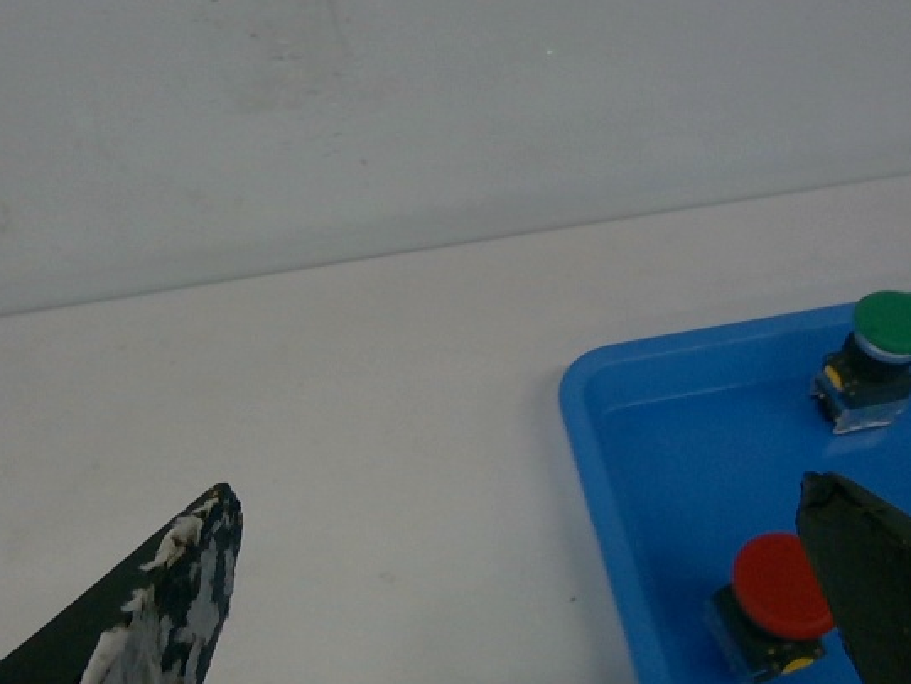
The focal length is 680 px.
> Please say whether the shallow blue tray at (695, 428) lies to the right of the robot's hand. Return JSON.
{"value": true}
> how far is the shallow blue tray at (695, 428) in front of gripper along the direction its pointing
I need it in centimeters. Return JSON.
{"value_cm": 21.8}
